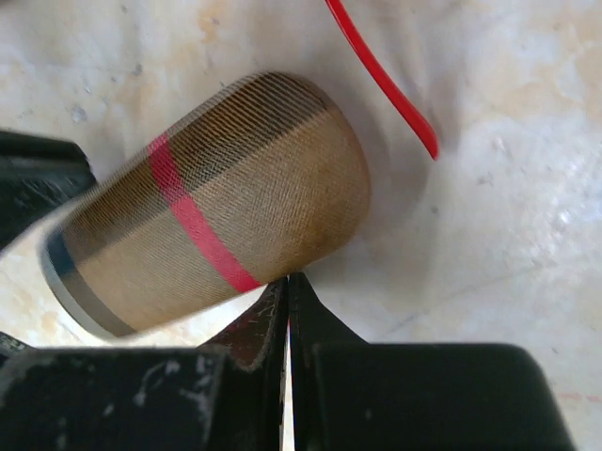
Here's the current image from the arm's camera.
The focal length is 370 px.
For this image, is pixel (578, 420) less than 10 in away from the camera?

Yes

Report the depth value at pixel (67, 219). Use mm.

140

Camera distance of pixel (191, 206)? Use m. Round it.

0.12

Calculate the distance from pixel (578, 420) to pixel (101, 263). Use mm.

177

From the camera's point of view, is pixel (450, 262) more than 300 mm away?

No

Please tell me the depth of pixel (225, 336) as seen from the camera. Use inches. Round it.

3

